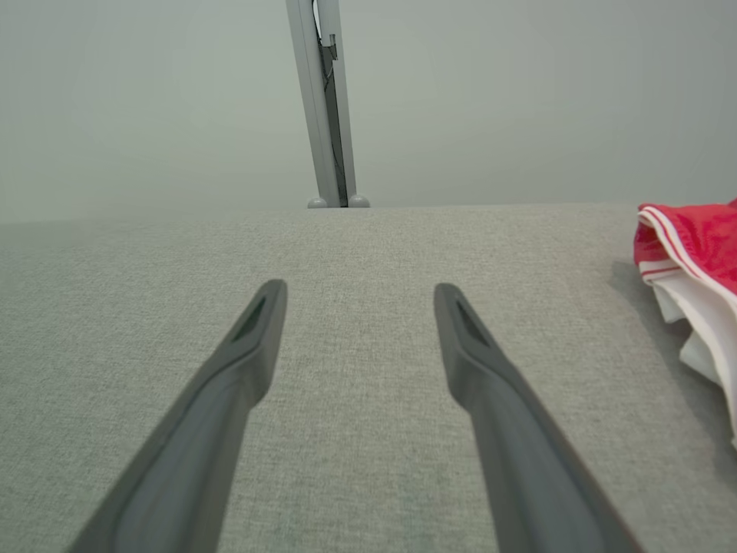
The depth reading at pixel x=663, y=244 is 22.5 centimeters.
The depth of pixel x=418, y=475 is 15.9 centimeters.
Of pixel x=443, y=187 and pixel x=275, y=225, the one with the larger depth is pixel x=443, y=187.
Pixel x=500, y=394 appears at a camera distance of 7.5 centimeters.
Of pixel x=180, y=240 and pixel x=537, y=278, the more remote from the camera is pixel x=180, y=240.
